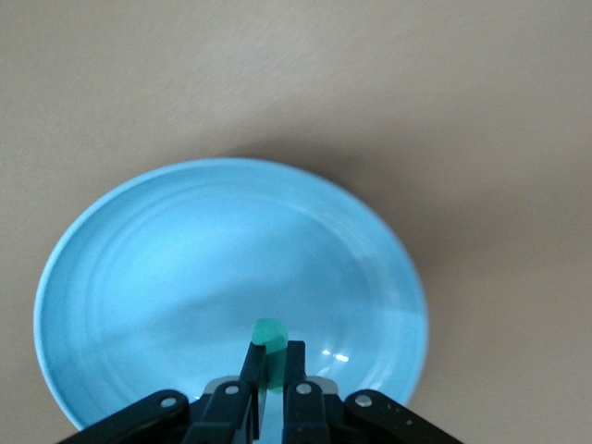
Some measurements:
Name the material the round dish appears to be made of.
Probably smooth, glossy plastic

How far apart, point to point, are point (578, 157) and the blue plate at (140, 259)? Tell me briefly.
The vector from point (578, 157) to the blue plate at (140, 259) has a length of 9.5 inches.

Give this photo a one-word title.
Plate

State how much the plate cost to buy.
The photo doesn't show what the plate cost, so I can't tell.

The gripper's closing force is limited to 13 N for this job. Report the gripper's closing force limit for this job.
13 N

